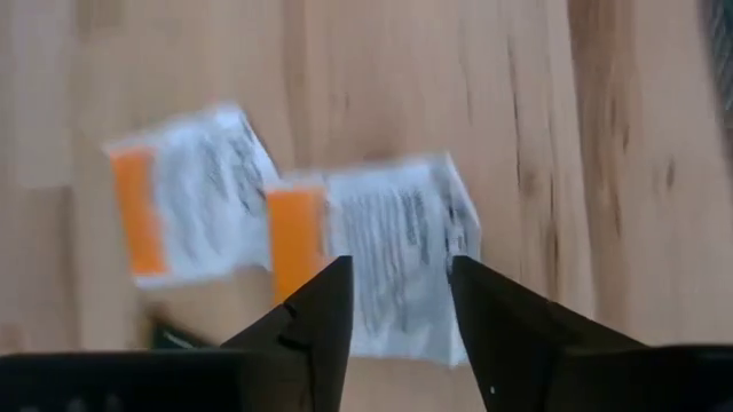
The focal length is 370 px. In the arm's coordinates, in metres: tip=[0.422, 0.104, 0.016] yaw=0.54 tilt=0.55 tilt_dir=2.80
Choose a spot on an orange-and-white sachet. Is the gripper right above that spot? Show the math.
Orange-and-white sachet: pixel (378, 247)
Spot straight below the gripper: (418, 265)
Offset right in the image ~ -0.014 m
Offset up in the image ~ 0.005 m
Image right, in the arm's axes = (cos(yaw), sin(yaw)) = (cos(0.54), sin(0.54)) = (0.858, 0.514)
Image up, in the arm's axes = (-sin(yaw), cos(yaw)) = (-0.514, 0.858)
Move = offset right * image right + offset up * image up = -0.014 * (0.858, 0.514) + 0.005 * (-0.514, 0.858) = (-0.015, -0.003) m
Goal = tip + move = (0.422, 0.104) + (-0.015, -0.003) = (0.407, 0.101) m
Length of the move = sqrt((-0.015)**2 + (-0.003)**2) = 0.015 m
Lined up (within 0.02 m)? 0.015 < 0.02, so yes
